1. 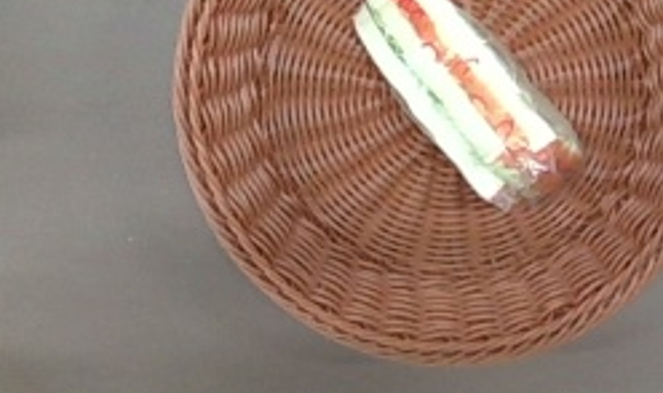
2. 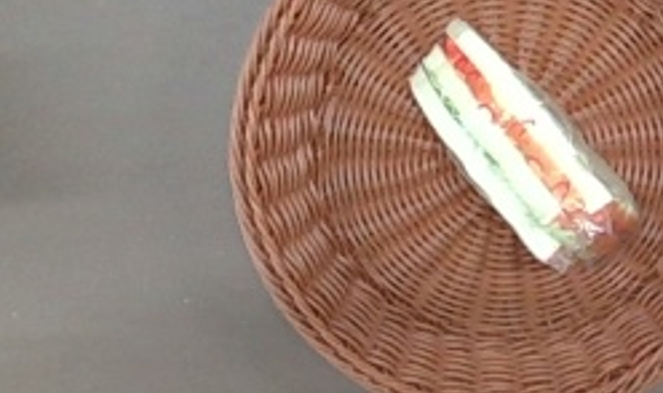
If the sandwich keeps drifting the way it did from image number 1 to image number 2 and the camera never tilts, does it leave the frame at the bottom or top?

bottom

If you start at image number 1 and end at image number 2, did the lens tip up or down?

up

